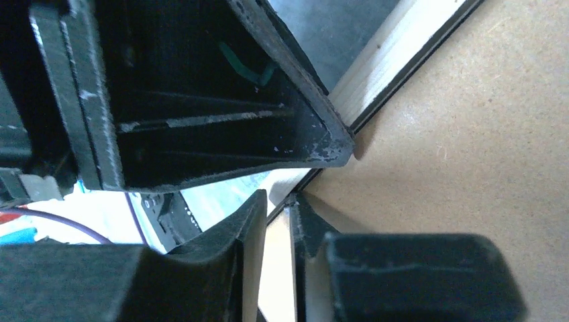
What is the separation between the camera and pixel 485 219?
0.094m

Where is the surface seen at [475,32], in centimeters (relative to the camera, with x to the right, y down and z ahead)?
(5.2, -3.6, 8.1)

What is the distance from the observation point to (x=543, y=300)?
0.090 metres

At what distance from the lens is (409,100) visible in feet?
0.326

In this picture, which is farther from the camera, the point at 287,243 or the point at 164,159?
the point at 287,243

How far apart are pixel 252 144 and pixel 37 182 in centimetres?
5.6

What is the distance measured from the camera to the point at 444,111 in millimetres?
93

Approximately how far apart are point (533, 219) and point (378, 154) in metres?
0.051

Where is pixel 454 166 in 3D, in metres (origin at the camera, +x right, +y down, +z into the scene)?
(0.055, 0.002, 0.097)

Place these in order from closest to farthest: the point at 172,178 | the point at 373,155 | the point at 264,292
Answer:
the point at 172,178 → the point at 373,155 → the point at 264,292

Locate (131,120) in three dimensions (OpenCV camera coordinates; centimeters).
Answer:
(-3.7, -0.9, 6.9)

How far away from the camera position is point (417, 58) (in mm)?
88

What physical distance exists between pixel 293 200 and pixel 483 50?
8.4cm

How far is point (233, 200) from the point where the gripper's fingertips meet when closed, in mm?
82

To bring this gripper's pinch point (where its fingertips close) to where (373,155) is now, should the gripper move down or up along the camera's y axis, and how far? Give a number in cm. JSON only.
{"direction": "up", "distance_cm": 2.0}

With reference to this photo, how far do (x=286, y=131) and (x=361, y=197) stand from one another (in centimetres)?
5.1

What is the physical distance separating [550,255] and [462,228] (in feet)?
0.076

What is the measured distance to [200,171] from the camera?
9.2 cm

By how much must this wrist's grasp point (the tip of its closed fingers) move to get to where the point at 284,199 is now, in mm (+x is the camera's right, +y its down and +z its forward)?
(3, 2, 3)

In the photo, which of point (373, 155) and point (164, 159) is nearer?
point (164, 159)

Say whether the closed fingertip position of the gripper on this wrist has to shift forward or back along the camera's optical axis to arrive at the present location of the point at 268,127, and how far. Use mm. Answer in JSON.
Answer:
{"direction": "back", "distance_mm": 55}

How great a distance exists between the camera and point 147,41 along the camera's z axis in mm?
67

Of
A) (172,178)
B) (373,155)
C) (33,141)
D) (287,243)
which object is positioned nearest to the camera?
(33,141)

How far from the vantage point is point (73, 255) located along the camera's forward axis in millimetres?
32

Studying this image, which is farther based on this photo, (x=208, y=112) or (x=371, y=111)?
(x=371, y=111)

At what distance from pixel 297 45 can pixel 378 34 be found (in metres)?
0.032

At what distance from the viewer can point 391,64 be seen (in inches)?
3.62
